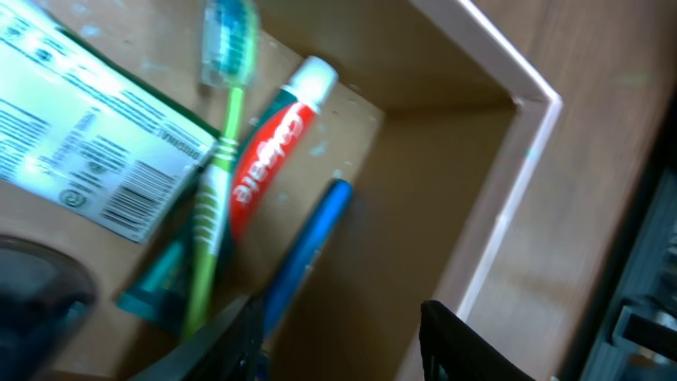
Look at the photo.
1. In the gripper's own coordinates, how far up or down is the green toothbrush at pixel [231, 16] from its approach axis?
Up: 0.075 meters.
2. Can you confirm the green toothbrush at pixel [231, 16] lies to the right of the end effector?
No.
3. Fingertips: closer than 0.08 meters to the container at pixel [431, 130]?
No.
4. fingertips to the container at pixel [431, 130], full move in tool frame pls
Right: 0.043 meters, up: 0.028 meters, forward: 0.085 meters.
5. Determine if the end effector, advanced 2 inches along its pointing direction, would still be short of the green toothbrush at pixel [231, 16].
Yes.
